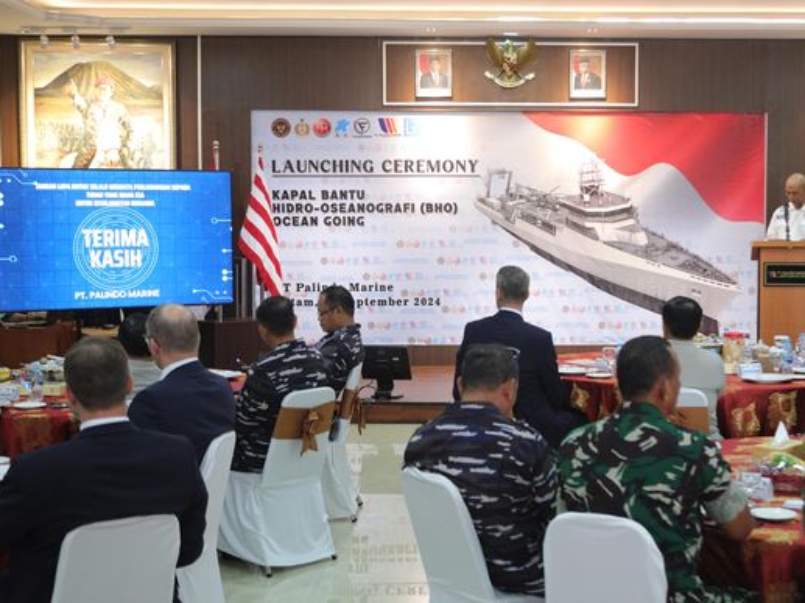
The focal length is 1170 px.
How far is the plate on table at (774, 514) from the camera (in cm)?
339.3
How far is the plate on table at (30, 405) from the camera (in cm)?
569.1
